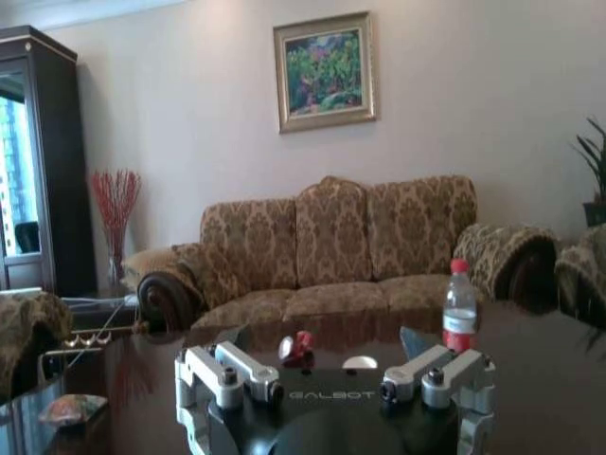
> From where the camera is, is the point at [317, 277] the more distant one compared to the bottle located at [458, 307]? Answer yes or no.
yes
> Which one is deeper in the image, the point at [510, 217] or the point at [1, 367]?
point at [510, 217]
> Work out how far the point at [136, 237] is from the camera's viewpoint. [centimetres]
271
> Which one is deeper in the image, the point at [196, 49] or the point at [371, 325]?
point at [196, 49]
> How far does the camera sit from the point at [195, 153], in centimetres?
263
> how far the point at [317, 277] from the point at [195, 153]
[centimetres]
135
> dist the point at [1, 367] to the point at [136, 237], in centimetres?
159
